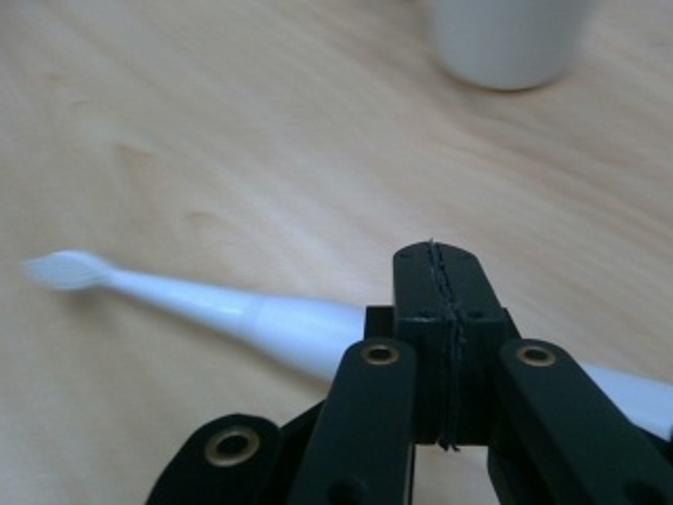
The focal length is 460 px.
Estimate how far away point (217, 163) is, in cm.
19.6
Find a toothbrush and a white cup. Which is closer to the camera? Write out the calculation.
Toothbrush: pixel (301, 331), depth ≈ 13.8 cm
White cup: pixel (505, 41), depth ≈ 18.5 cm
Comparison: 13.8 < 18.5
Closer: toothbrush
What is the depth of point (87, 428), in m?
0.142
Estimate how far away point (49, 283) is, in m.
0.170
